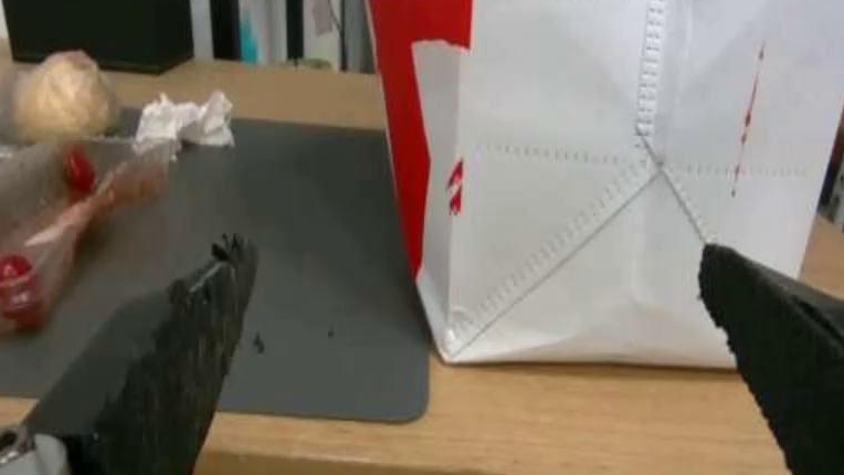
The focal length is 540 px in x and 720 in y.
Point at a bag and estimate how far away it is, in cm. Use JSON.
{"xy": [632, 105], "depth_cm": 26.9}
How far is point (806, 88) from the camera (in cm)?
26.9
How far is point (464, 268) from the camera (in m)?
0.298
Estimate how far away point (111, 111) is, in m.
0.536
